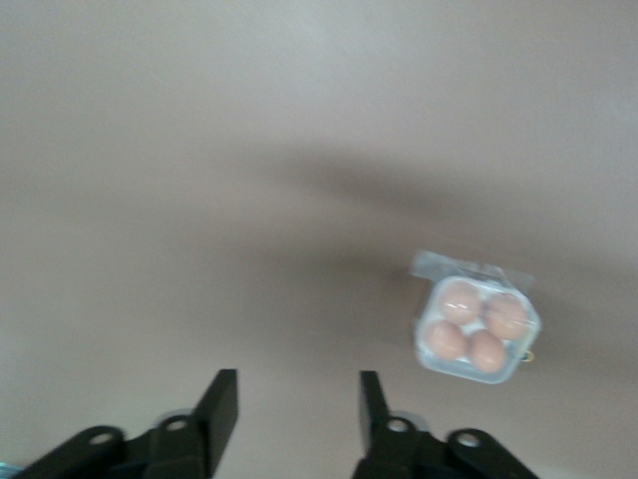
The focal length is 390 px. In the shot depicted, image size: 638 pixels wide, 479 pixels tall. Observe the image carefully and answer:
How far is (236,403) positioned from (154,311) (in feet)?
1.091

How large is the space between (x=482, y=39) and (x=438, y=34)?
40 mm

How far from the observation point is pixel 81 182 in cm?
40.4

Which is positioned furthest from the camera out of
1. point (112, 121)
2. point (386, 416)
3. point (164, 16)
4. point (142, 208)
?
point (142, 208)

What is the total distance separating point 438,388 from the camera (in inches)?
19.22

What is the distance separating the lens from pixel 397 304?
444mm

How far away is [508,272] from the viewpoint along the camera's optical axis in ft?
1.386

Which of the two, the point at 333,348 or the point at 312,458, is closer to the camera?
the point at 333,348

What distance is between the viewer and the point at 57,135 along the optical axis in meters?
0.386

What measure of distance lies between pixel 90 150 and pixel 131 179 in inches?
1.88

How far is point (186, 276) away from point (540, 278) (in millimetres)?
397

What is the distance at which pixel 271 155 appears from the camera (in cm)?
38.5

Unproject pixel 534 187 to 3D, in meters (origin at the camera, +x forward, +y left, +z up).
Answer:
(0.386, -0.214, 0.057)

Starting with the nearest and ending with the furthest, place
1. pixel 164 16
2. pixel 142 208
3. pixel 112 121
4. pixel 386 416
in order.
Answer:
pixel 386 416, pixel 164 16, pixel 112 121, pixel 142 208

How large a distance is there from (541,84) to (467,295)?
0.693 feet

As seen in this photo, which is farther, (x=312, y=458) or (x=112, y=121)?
(x=312, y=458)

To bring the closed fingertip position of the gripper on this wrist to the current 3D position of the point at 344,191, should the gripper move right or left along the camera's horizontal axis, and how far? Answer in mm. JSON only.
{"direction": "right", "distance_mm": 33}

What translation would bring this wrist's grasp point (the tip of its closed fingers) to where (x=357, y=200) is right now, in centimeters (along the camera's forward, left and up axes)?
(23.5, -4.7, 10.7)

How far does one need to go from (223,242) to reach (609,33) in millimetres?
410

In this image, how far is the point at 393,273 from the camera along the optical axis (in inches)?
16.90

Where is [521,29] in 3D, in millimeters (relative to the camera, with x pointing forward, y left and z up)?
(334, -175, 187)

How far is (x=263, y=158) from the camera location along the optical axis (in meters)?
0.387

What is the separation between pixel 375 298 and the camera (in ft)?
1.452

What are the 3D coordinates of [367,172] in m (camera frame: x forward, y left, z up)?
(0.388, -0.045, 0.072)

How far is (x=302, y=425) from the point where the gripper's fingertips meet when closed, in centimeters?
40.1

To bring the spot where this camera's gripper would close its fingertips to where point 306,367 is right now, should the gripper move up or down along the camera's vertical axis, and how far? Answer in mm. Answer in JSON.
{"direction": "down", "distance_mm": 93}

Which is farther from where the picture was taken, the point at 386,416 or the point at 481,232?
the point at 481,232
